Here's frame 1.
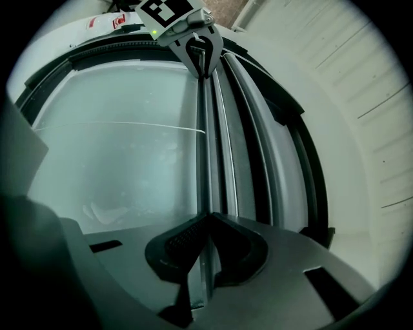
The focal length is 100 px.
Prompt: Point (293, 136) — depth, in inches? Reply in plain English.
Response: I'd say 21.9 in.

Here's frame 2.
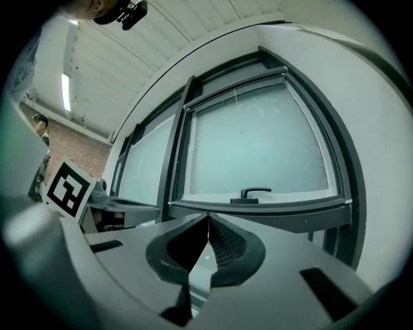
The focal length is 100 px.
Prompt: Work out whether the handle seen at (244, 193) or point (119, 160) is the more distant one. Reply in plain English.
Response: My answer is point (119, 160).

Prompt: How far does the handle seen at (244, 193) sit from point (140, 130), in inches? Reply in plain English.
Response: I get 94.3 in.

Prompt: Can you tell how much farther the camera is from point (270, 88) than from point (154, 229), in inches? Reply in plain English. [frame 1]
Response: 10.9 in.

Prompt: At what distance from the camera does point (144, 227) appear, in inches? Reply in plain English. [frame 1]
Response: Approximately 4.9 in.

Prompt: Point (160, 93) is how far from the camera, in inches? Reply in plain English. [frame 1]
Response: I'd estimate 7.4 in.

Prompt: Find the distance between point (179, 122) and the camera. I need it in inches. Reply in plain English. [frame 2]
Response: Roughly 28.1 in.

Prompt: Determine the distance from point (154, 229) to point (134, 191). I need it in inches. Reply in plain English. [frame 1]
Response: ~2.7 in

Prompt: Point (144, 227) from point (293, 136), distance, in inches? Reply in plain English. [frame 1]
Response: 35.1 in

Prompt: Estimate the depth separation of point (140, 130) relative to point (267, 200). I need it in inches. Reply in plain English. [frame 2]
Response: 58.9 in behind.

